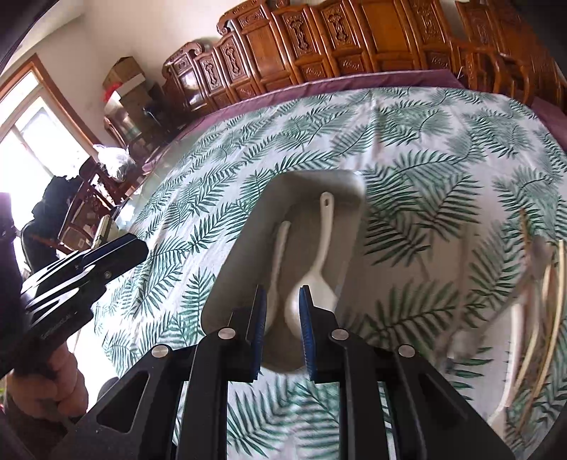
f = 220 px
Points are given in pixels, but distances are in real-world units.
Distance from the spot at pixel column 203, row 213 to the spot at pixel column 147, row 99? They're about 186.4 cm apart.
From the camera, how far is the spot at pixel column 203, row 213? Around 38.7 cm.
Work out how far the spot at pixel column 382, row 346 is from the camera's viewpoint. Roughly 16.2 cm.
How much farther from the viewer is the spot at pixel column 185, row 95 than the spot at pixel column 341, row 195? It's 111.3 cm farther away.
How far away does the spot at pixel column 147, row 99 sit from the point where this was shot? Depth: 136.5 cm.
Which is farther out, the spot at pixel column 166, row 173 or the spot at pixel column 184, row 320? The spot at pixel column 166, row 173 is the farther one.
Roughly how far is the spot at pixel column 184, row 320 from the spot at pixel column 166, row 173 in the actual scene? It comes to 56.6 cm.
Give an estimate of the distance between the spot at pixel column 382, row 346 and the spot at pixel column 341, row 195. About 17.3 cm, straight-line.
